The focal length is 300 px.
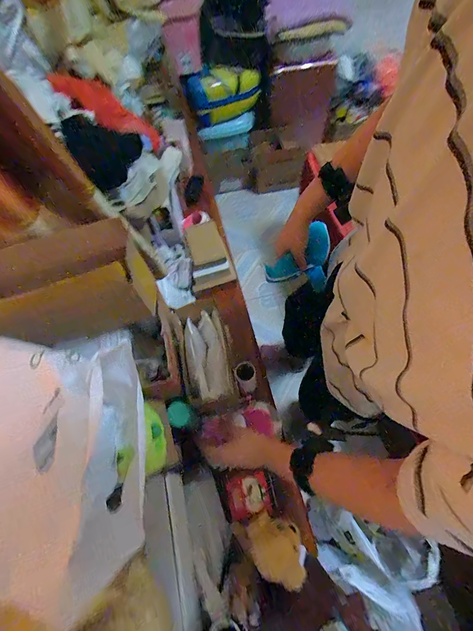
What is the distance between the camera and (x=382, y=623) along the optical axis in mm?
812

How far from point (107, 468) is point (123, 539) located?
80 millimetres

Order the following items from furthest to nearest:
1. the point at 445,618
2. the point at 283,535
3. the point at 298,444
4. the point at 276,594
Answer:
the point at 445,618 → the point at 298,444 → the point at 283,535 → the point at 276,594

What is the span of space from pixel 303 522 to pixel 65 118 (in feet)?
3.301

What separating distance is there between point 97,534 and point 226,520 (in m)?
0.290

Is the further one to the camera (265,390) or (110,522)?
(265,390)

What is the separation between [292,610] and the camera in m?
0.460

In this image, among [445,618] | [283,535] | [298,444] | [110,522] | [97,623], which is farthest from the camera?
[445,618]

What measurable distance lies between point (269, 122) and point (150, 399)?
553mm

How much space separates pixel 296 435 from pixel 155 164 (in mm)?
781

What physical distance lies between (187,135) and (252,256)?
0.420 m

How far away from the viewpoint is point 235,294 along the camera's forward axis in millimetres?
850

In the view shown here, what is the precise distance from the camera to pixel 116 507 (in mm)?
365

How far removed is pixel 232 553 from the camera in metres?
0.529

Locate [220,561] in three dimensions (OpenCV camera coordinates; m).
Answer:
(-0.028, 0.418, 0.512)

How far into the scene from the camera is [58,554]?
0.325 meters

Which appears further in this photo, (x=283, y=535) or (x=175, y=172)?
(x=175, y=172)

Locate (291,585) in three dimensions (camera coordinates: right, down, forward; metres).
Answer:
(0.089, 0.440, 0.491)

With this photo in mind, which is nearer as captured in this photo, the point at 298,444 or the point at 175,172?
the point at 298,444

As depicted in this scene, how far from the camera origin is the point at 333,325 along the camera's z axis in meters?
0.497

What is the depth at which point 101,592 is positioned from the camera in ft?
1.045

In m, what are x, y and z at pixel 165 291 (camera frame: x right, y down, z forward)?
(-0.189, -0.065, 0.807)

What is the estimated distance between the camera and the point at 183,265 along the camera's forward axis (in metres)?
0.825
